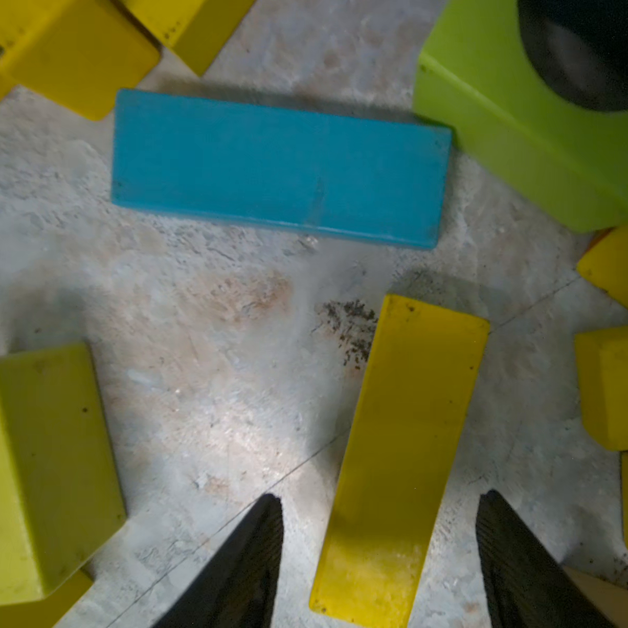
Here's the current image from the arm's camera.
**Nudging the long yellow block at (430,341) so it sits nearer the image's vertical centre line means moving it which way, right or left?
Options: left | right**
left

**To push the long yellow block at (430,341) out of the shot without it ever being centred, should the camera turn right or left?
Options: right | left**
left

